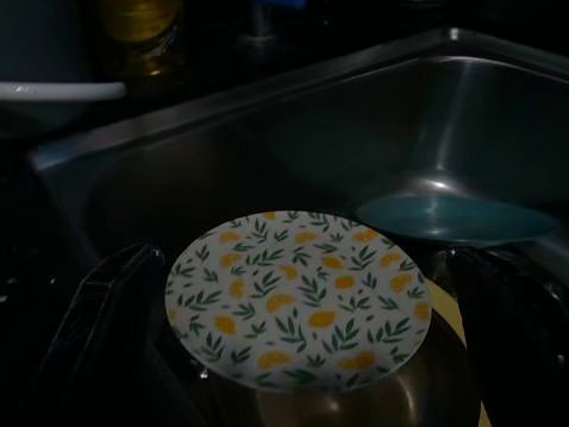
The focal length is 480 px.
<question>narrower than 25 centimetres, the plate?</question>
<answer>Yes</answer>
<question>camera to the plate distance pls
[cm] Digits only.</question>
<answer>34.4</answer>
